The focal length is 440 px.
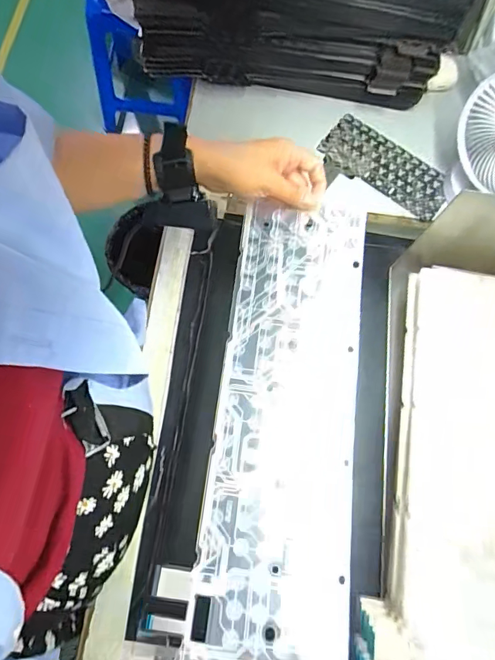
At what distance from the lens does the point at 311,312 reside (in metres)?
0.424

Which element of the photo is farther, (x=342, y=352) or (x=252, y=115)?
(x=252, y=115)

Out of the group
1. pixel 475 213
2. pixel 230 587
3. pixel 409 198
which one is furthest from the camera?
pixel 409 198

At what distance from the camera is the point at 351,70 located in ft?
1.837

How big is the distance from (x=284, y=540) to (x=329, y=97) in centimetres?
58.0

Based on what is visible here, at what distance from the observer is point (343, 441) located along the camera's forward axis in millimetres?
387

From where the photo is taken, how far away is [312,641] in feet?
1.099

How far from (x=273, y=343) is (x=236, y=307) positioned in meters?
0.051

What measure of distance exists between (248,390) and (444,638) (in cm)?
28.1

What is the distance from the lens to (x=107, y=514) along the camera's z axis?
13.47 inches

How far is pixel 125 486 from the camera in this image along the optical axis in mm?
359

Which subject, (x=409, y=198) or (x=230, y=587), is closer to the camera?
(x=230, y=587)

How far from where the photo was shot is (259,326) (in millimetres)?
422

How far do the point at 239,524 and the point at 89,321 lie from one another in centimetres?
23.3

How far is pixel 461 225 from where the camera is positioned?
46.7 centimetres

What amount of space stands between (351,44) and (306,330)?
37.4cm

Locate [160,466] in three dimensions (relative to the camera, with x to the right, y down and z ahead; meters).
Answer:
(-0.097, 0.153, 0.489)

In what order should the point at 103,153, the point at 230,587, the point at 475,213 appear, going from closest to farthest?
the point at 230,587, the point at 103,153, the point at 475,213

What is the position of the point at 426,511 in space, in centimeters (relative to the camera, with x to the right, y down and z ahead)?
(17.5, 17.8, 44.0)

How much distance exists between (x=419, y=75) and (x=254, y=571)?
0.592m

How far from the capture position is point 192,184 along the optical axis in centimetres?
41.5

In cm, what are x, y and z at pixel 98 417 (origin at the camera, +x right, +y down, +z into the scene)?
(-11.5, 6.7, 33.2)

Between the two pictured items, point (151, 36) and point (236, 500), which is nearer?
point (236, 500)
